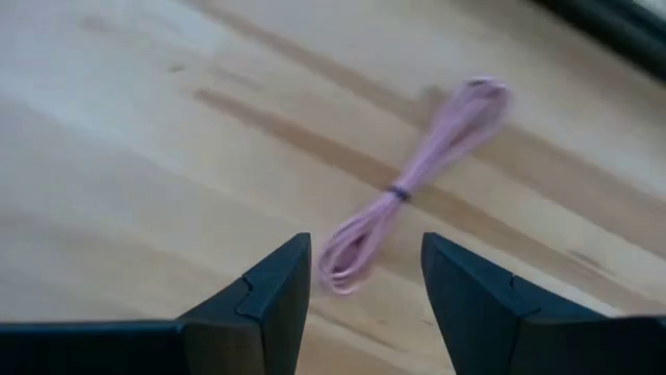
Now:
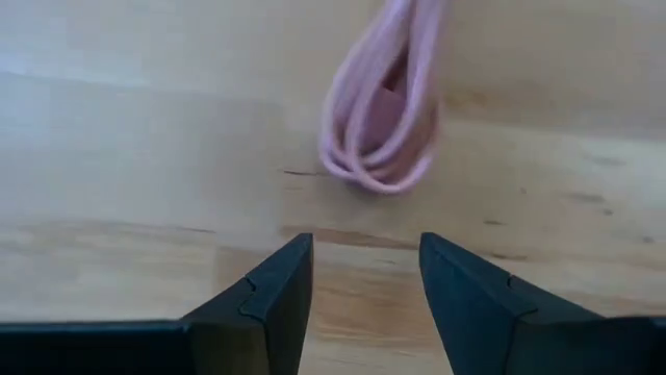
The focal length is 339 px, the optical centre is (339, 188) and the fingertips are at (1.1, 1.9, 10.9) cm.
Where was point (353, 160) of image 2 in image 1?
[328, 272]
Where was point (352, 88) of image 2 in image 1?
[337, 240]
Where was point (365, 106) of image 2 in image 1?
[342, 250]
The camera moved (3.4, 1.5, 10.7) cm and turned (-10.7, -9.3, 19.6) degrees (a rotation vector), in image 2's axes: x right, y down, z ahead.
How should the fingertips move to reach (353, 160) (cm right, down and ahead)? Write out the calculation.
Same point in image 1: (328, 272)
Lens distortion: small
With the camera's turn undone = (328, 272) rotated by (10.7, 9.3, -19.6) degrees = (400, 198)
Parallax in x = 400 - 353 = 47 px
Pixels from centre = 400 - 339 = 61 px
Depth = (focal length * move right - pixels from centre * move ahead) / parallax = (339 * 3.4 - 61 * 10.7) / 47 = (1152.6 - 652.7) / 47 = 499.9 / 47 = 10.6 cm
Right of the camera = (x - centre x) * depth / focal length = (353 - 339) * 10.6 / 339 = 0.4 cm
Down from the camera = (y - centre y) * depth / focal length = (160 - 188) * 10.6 / 339 = -0.9 cm
Offset = (right, down, depth) - fingertips = (0.4, -0.9, 10.6) - (1.1, 1.9, 10.9) = (-0.7, -2.8, -0.3) cm
Between the fingers? no
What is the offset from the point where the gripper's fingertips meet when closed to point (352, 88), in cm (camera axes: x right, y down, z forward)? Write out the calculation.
Same point in image 1: (337, 240)
Lens distortion: small
With the camera's turn undone = (337, 240) rotated by (10.7, 9.3, -19.6) degrees = (398, 166)
Parallax in y = 166 - 88 = 78 px
Pixels from centre = 166 - 188 = -22 px
Depth = (focal length * move down - pixels from centre * move ahead) / parallax = (339 * 1.5 - (-22) * 10.7) / 78 = (508.5 - (-235.4)) / 78 = 743.9 / 78 = 9.5 cm
Right of the camera = (x - centre x) * depth / focal length = (352 - 339) * 9.5 / 339 = 0.4 cm
Down from the camera = (y - centre y) * depth / focal length = (88 - 188) * 9.5 / 339 = -2.8 cm
Offset = (right, down, depth) - fingertips = (0.4, -2.8, 9.5) - (1.1, 1.9, 10.9) = (-0.7, -4.7, -1.4) cm
Between the fingers? no
